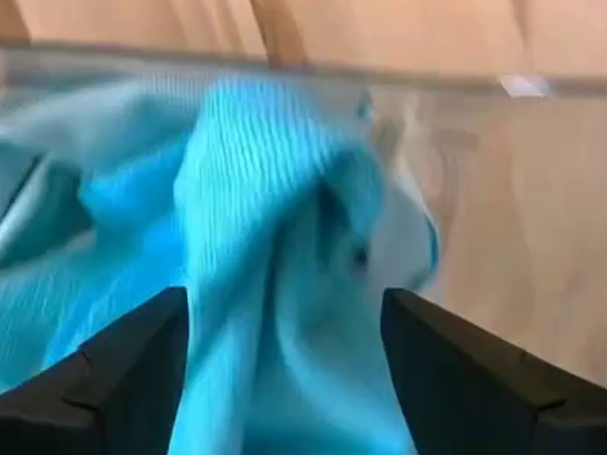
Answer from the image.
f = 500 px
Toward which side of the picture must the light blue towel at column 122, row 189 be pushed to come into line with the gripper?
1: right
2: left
1: right
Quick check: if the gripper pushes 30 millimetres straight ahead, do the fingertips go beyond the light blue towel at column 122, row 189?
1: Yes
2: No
2: No
